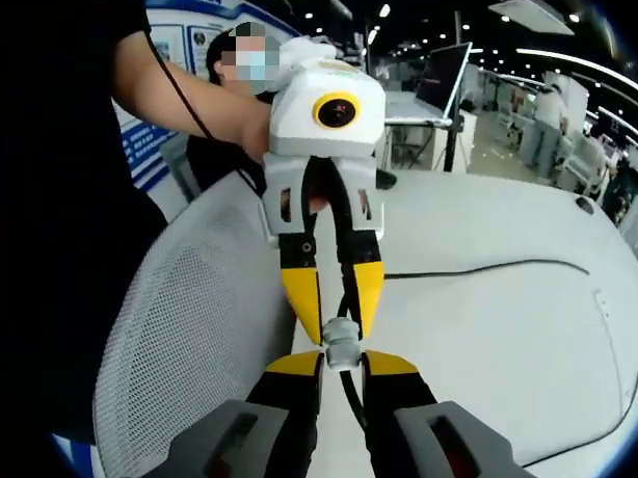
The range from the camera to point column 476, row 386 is 15.7cm.
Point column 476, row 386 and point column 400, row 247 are 24.0cm apart.
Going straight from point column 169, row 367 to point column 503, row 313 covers 40.6cm.
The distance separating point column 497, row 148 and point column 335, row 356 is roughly 406.6cm.
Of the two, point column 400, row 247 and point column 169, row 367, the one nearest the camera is point column 169, row 367.
